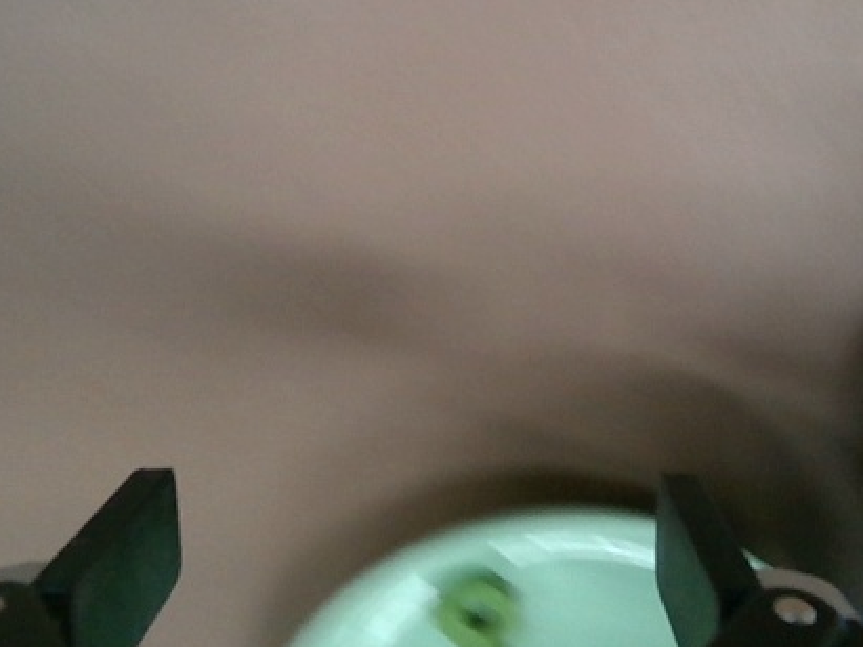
Prompt: How much up-down offset separates the green letter seen at [481, 612] from the TCP's approach line in the tool frame? Tell me briefly.
Response: Looks like 7.6 centimetres down.

Prompt: Does the end effector need a leftward or rightward shift to align with the green letter seen at [481, 612]? Tell me briefly.
Response: Right.

Prompt: How much does the wrist need to advance for the fingertips to be even with the green letter seen at [481, 612]? Tell me briefly.
Response: 9.2 centimetres or so.

